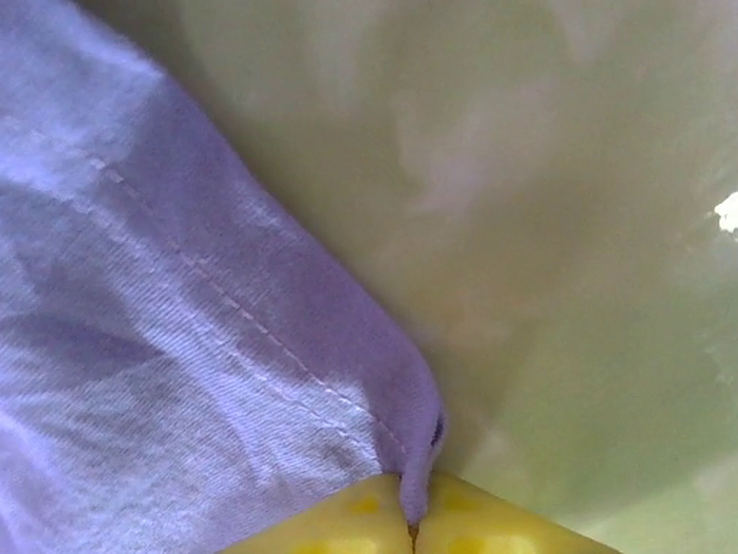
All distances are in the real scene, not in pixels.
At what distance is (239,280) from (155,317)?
0.02 meters

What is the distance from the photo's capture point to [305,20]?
0.222 feet

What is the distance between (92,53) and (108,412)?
5.7 cm

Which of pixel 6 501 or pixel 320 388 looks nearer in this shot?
pixel 320 388

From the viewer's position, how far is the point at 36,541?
0.368 feet

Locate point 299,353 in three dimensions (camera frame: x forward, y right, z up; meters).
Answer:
(0.084, -0.010, -0.011)

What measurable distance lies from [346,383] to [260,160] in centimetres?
3.5

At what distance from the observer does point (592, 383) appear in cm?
7.8

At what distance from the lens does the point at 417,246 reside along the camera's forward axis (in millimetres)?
76

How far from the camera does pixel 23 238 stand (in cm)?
8.7

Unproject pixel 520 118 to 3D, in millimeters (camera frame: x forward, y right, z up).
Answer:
(66, 18, 19)

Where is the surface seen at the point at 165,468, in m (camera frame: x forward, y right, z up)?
(0.100, -0.036, -0.034)

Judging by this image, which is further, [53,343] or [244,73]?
[53,343]

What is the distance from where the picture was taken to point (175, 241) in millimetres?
81

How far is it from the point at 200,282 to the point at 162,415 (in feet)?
0.09

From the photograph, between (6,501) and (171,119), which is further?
(6,501)

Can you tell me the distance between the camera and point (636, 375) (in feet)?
0.25

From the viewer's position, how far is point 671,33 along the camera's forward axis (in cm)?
5.9

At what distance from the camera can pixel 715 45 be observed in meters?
0.06

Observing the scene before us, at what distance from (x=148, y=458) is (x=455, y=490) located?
0.179ft

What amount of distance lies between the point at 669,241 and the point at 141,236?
72 mm
